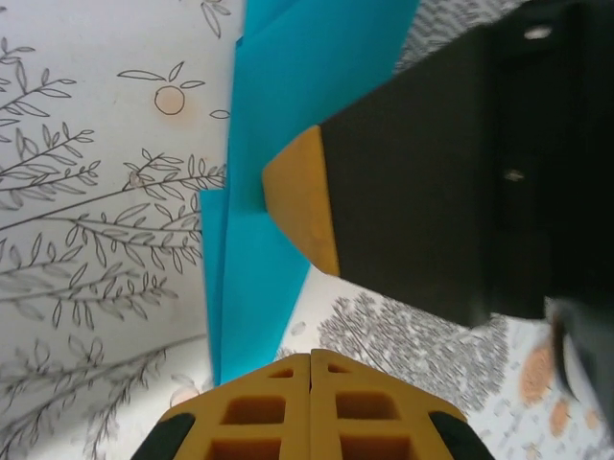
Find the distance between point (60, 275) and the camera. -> approx. 9.5 cm
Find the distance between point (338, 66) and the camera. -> approx. 13.2 cm
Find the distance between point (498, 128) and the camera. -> approx. 7.2 cm
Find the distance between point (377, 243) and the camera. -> approx. 8.2 cm
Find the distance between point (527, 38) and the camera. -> approx. 6.6 cm
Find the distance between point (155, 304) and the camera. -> approx. 10.7 cm
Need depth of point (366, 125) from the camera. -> approx. 7.7 cm
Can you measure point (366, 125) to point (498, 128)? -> approx. 2.5 cm
